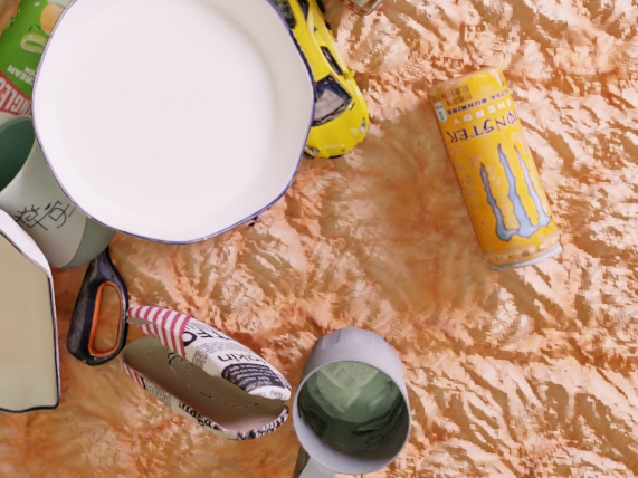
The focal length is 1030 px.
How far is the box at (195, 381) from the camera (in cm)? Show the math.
Edge pixels: (130, 316), (288, 406)
Physical size ≈ 13.8 cm
Size in pixels = sqrt((288 - 130)^2 + (406 - 316)^2) = 182 px
Distance = focal length * physical size / size in pixels = 1030 * 13.8 / 182 = 78.1 cm
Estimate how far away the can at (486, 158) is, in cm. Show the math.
Edge pixels: (461, 75), (527, 266)
Physical size ≈ 15.1 cm
Size in pixels = sqrt((527 - 461)^2 + (266 - 75)^2) = 202 px
Distance = focal length * physical size / size in pixels = 1030 * 15.1 / 202 = 77.0 cm
